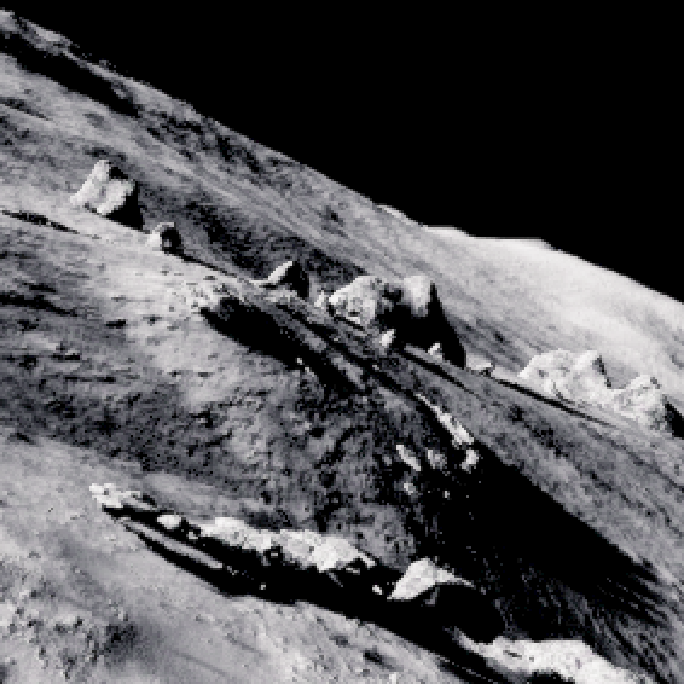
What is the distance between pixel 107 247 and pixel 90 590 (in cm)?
3266

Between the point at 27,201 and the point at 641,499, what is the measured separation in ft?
150

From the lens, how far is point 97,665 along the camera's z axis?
5.19 metres

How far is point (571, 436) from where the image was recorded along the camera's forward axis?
6020cm

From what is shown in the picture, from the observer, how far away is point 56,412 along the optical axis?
46.8 ft

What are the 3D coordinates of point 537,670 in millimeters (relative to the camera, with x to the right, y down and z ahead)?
(1975, 3413, 8743)

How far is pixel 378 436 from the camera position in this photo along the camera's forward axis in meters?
27.3

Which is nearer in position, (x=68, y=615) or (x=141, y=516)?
(x=68, y=615)

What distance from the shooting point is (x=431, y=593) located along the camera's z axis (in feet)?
21.4

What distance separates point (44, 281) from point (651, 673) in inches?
839

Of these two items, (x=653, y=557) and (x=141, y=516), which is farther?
(x=653, y=557)

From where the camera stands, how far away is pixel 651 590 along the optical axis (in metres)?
33.3

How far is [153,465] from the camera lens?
49.6ft

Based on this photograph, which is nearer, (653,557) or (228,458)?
(228,458)

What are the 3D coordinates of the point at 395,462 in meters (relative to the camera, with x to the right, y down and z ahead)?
(1.56, 3.89, 26.21)

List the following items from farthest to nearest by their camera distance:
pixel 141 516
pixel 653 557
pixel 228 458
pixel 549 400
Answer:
pixel 549 400 → pixel 653 557 → pixel 228 458 → pixel 141 516

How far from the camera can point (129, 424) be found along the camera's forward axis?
637 inches

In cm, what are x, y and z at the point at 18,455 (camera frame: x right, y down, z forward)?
(-439, 152, 1008)

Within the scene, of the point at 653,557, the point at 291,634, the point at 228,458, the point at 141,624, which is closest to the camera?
the point at 141,624

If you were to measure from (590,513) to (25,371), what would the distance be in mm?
31884

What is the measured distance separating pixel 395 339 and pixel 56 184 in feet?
128

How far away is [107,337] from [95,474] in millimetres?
10682

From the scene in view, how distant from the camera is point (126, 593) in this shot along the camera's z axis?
22.3 feet
